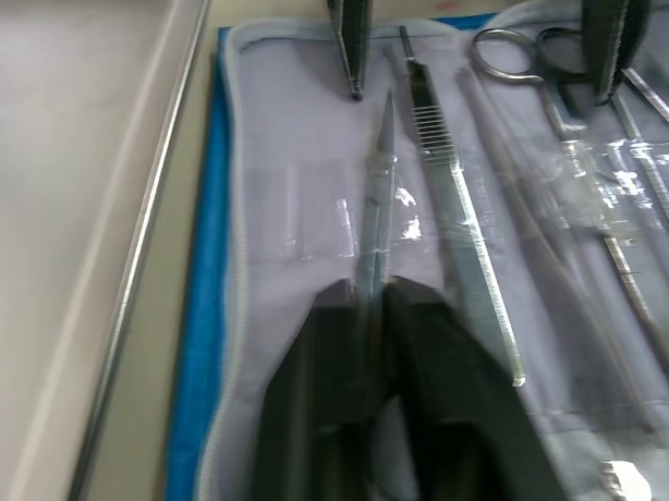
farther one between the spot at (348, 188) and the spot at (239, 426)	The spot at (348, 188)
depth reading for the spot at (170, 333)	4.3 in
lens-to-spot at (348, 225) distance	4.5 in
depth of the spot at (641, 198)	4.6 in
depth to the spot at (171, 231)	4.9 in
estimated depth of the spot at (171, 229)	4.9 in
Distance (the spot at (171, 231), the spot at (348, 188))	2.1 in
